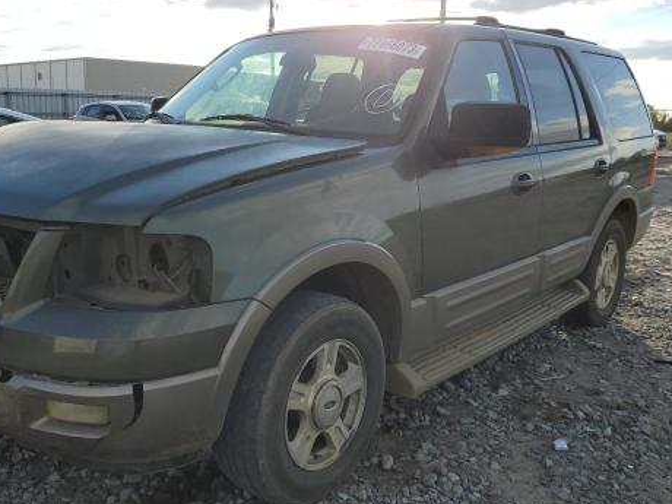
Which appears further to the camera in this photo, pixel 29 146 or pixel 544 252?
pixel 544 252

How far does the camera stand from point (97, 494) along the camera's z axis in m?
2.86

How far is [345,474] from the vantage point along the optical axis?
2.96 m

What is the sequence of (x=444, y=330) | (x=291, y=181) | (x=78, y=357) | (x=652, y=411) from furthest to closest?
(x=652, y=411)
(x=444, y=330)
(x=291, y=181)
(x=78, y=357)

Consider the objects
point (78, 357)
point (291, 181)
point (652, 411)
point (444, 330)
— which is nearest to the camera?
point (78, 357)

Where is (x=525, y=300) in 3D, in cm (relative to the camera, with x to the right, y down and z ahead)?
(106, 27, 417)

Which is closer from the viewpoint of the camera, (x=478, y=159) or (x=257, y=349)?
(x=257, y=349)

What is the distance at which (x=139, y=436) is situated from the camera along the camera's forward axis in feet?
7.42

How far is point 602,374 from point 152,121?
3038 mm

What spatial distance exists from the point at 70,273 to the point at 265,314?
637mm

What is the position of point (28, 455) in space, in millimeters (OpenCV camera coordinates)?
(-1333, 880, 3114)

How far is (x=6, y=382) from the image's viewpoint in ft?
7.47

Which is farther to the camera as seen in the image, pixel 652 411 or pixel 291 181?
pixel 652 411

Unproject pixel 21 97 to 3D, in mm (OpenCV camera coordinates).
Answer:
(-12056, -5928, 27935)

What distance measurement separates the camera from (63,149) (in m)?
2.70

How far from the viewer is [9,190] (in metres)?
2.42

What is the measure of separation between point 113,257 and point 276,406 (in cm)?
76

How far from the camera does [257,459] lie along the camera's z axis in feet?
8.34

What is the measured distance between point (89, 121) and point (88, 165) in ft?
3.50

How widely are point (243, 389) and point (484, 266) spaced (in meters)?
1.60

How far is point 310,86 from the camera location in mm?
3642

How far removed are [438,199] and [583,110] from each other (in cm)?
196

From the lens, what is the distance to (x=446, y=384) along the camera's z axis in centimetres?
417
